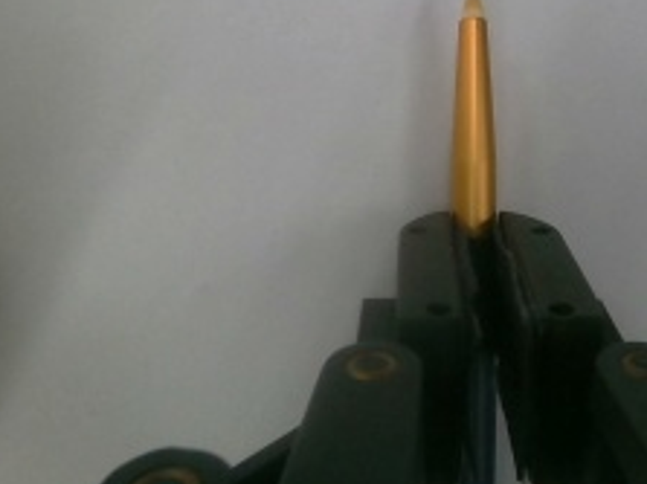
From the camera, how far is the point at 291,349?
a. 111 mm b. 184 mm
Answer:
a
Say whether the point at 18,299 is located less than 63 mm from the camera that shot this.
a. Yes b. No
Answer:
b
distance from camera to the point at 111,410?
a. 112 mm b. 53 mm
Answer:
a
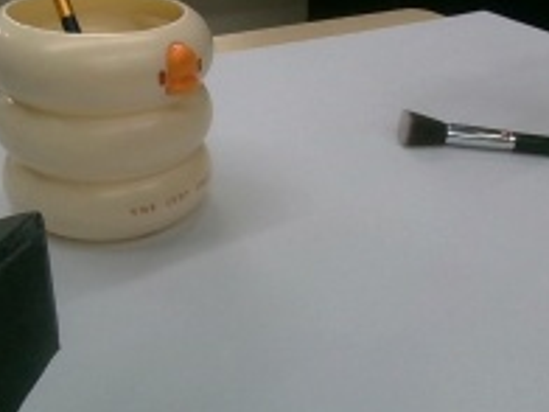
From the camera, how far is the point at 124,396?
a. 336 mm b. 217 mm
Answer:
b
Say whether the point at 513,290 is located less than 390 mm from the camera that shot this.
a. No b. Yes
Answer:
b
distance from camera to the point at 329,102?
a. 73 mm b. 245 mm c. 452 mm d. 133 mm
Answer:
c
